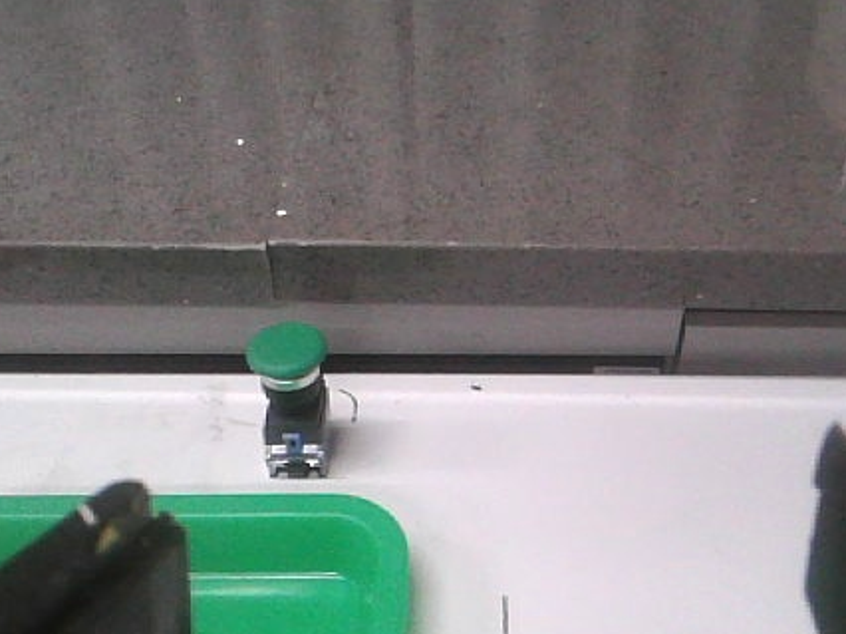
Query: Turning the image 90 degrees clockwise, in which half would the green button @ [288, 400] land, bottom or top?
Result: Top
Query: Facing the lens head-on, would the green button @ [288, 400] be off to your left or right?
Result: Right
